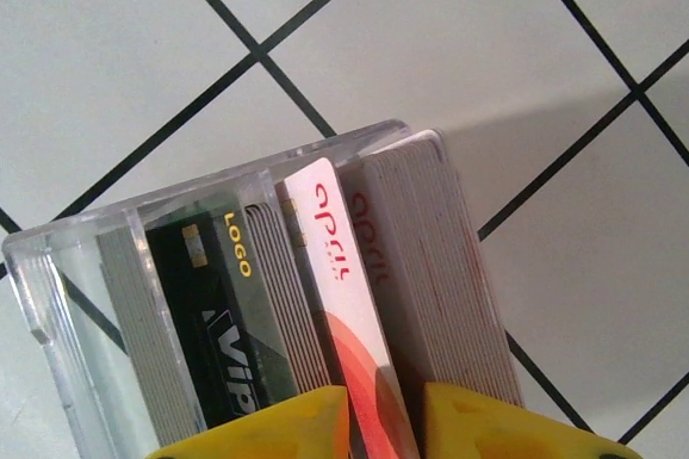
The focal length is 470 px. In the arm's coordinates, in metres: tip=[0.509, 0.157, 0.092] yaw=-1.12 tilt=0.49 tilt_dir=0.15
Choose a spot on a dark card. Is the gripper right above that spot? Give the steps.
Dark card: at (215, 326)
Spot straight below the gripper: (385, 408)
Offset right in the picture ≈ -0.038 m
Offset up in the picture ≈ 0.013 m
Picture right, in the arm's axes = (cos(yaw), sin(yaw)) = (cos(-1.12), sin(-1.12)) = (0.436, -0.900)
Picture up, in the arm's axes = (-sin(yaw), cos(yaw)) = (0.900, 0.436)
Move = offset right * picture right + offset up * picture up = -0.038 * (0.436, -0.900) + 0.013 * (0.900, 0.436) = (-0.005, 0.040) m
New position = tip + move = (0.509, 0.157) + (-0.005, 0.040) = (0.504, 0.197) m
Distance to move = sqrt((-0.005)^2 + 0.040^2) = 0.040 m
Lined up (within 0.02 m)? 0.040 >= 0.02, so no
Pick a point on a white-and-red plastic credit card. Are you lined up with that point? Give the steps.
White-and-red plastic credit card: at (352, 337)
Spot straight below the gripper: (385, 408)
Offset right in the picture ≈ -0.006 m
Offset up in the picture ≈ 0.014 m
Picture right, in the arm's axes = (cos(yaw), sin(yaw)) = (cos(-1.12), sin(-1.12)) = (0.436, -0.900)
Picture up, in the arm's axes = (-sin(yaw), cos(yaw)) = (0.900, 0.436)
Move = offset right * picture right + offset up * picture up = -0.006 * (0.436, -0.900) + 0.014 * (0.900, 0.436) = (0.010, 0.012) m
New position = tip + move = (0.509, 0.157) + (0.010, 0.012) = (0.519, 0.169) m
Distance to move = sqrt(0.010^2 + 0.012^2) = 0.016 m
Lined up (within 0.02 m)? 0.016 < 0.02, so yes
